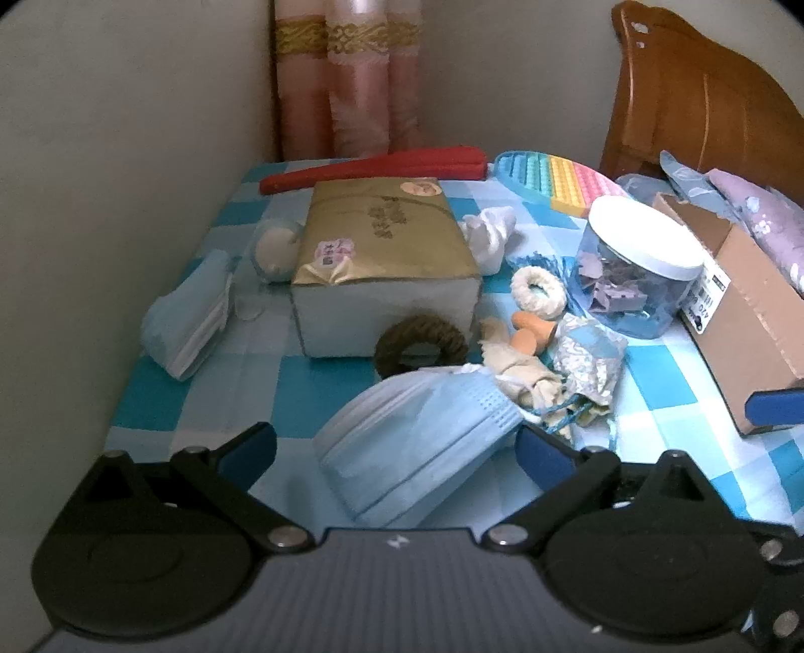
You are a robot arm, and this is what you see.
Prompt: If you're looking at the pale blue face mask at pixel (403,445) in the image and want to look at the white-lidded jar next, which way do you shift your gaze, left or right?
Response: Right

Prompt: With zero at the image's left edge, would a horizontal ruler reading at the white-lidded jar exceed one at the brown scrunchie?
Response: Yes

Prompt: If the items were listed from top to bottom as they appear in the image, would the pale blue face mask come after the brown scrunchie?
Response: Yes

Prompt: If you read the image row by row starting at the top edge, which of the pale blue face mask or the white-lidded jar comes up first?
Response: The white-lidded jar

